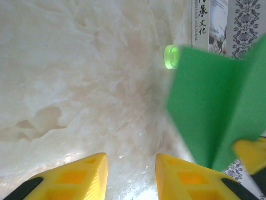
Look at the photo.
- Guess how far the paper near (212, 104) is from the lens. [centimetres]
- The camera is 22.0 centimetres from the paper near (212, 104).
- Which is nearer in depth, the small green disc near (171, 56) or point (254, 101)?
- Going with point (254, 101).
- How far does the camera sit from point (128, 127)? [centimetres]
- Approximately 25.1 centimetres.
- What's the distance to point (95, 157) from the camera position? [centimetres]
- Its depth is about 8.4 centimetres.
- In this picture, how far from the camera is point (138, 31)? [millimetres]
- About 246 millimetres.
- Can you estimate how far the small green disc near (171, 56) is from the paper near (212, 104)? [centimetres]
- Close to 13.0 centimetres.
